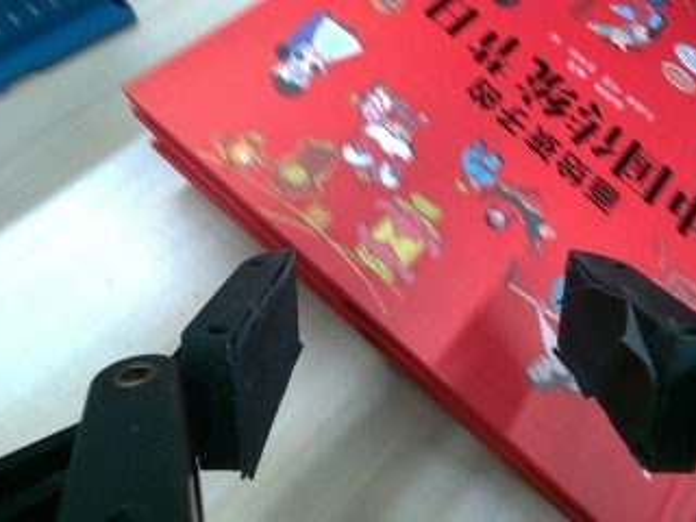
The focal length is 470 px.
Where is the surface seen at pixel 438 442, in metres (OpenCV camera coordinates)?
(0.026, 0.052, 0.134)

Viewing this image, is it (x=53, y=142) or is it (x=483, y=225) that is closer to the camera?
(x=483, y=225)

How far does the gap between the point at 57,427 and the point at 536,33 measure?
18.0cm

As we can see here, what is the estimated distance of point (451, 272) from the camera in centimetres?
11.7

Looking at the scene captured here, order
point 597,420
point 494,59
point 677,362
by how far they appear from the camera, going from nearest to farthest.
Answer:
point 677,362 → point 597,420 → point 494,59

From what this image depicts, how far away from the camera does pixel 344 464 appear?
0.131 metres

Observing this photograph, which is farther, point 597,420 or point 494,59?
point 494,59

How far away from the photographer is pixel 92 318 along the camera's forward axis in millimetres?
140

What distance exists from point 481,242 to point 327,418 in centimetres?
6.5

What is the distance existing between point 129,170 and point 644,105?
16.6 cm

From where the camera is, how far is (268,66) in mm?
130

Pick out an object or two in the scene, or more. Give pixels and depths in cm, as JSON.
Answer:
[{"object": "red cover", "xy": [538, 140], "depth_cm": 13.3}]

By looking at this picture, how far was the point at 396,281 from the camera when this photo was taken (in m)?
0.115

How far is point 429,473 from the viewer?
131 mm

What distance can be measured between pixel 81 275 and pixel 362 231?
86mm

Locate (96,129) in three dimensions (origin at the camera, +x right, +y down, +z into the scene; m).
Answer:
(-0.081, -0.043, 0.161)

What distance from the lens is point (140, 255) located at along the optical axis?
147 millimetres

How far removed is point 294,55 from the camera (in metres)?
0.132
